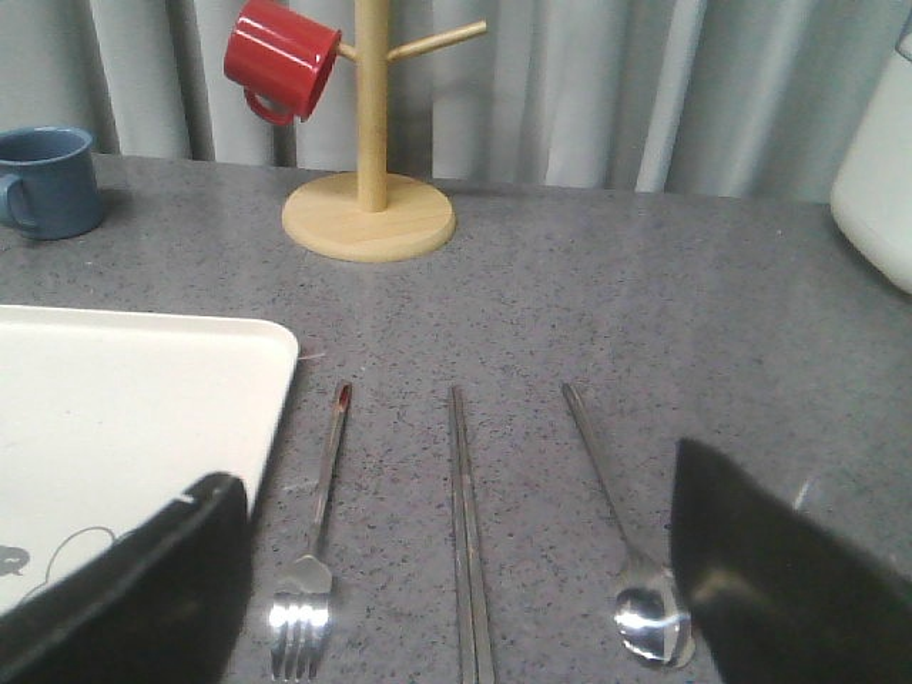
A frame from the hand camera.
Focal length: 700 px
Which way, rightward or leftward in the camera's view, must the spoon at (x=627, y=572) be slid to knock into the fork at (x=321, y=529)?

leftward

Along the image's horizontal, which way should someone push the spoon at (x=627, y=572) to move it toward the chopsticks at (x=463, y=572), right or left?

left

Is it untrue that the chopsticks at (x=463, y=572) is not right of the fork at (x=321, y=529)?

yes

